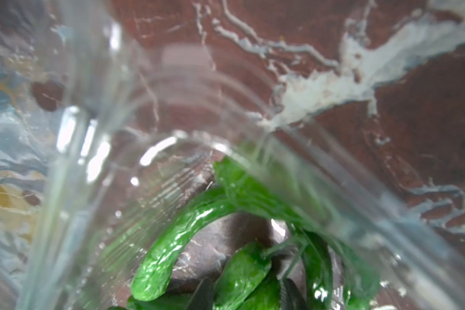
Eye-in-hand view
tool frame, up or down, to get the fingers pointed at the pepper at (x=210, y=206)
up

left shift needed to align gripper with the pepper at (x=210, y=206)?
yes

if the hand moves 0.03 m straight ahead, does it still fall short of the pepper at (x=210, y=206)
no

